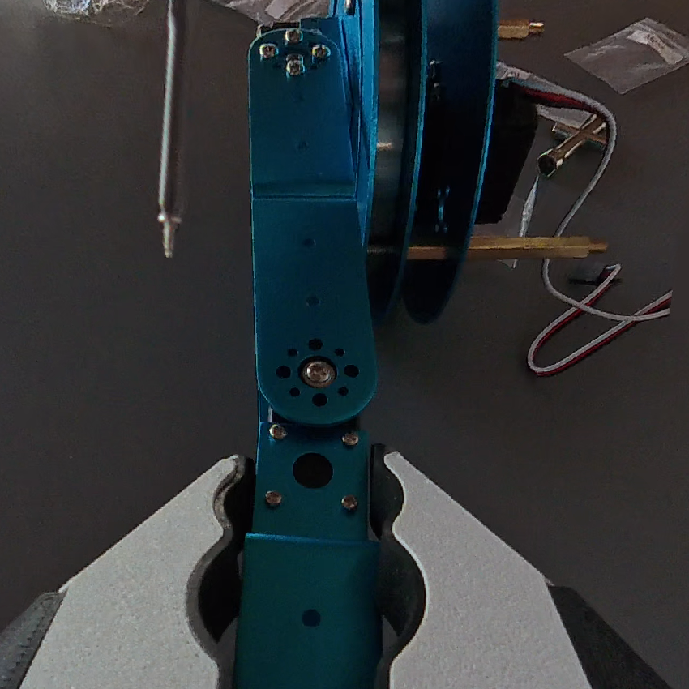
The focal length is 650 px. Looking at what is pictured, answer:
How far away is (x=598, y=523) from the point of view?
0.213 metres

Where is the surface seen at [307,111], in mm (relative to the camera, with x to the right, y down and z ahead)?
(-10, -55, 185)

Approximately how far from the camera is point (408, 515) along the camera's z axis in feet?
0.351

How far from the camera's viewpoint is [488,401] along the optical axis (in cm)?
24.2

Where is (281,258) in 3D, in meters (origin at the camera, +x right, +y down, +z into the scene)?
(-0.014, -0.017, 0.155)

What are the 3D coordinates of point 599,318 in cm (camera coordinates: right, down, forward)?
(10.0, -0.6, 27.3)

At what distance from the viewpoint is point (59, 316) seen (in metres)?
0.254

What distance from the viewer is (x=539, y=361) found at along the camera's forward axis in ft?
0.844

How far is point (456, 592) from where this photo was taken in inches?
3.47

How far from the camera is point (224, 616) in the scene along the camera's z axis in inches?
3.93

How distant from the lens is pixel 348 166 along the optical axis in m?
0.172

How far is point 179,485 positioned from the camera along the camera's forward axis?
21.0 cm
